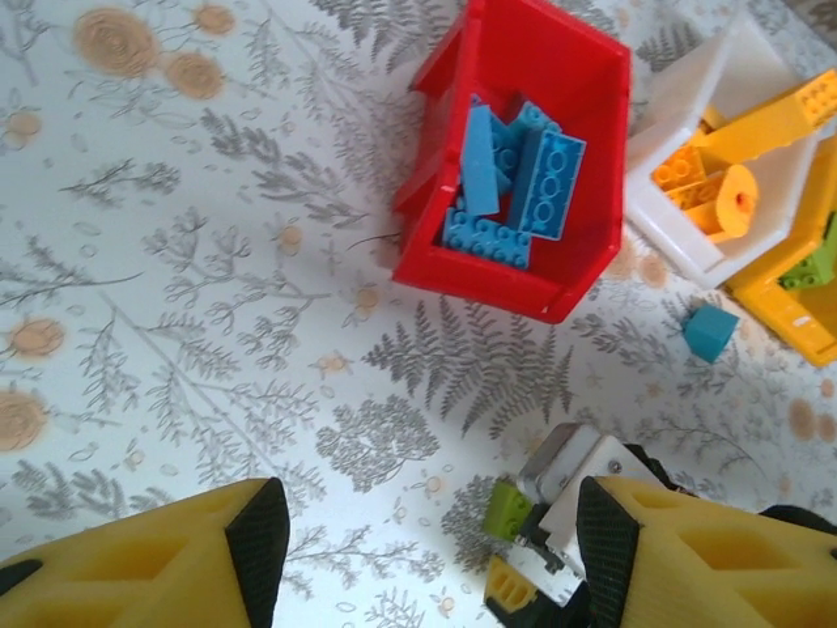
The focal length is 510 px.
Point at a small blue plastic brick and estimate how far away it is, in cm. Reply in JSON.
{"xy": [710, 327], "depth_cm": 40.7}
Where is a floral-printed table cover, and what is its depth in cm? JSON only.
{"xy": [211, 330], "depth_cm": 27.4}
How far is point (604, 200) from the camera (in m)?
0.31
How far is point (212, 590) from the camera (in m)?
0.06
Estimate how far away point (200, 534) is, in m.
0.07
